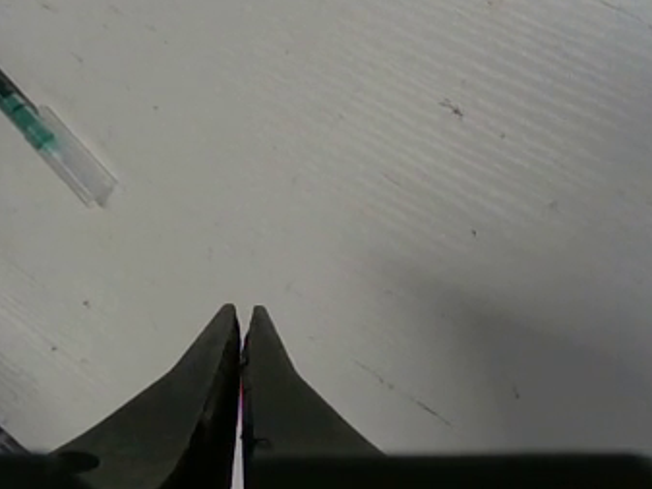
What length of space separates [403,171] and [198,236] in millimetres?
85

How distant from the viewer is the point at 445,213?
231 mm

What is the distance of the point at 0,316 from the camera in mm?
344

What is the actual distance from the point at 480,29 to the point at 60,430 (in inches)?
10.23

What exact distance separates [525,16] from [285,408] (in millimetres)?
149

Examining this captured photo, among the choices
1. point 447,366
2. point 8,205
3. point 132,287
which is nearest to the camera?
point 447,366

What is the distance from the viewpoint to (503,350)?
0.235 meters

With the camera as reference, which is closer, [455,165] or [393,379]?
[455,165]

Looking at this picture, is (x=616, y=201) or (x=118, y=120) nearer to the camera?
(x=616, y=201)

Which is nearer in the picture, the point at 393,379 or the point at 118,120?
the point at 393,379

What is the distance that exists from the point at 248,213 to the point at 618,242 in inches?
4.68

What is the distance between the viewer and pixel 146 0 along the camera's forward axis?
257mm

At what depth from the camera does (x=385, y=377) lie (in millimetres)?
257

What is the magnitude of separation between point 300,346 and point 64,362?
0.126m

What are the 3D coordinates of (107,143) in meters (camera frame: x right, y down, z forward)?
(-0.083, -0.038, 0.284)

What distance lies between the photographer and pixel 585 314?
220mm

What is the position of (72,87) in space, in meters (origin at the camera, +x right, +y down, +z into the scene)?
(-0.097, -0.060, 0.284)

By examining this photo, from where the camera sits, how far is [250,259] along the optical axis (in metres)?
0.268

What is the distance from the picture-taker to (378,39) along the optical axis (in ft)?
0.737

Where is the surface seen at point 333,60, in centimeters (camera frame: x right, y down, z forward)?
(0.2, -5.6, 23.3)

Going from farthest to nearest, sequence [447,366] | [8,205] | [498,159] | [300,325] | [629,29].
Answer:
[8,205]
[300,325]
[447,366]
[498,159]
[629,29]

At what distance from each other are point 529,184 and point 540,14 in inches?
1.82

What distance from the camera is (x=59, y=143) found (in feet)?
0.963
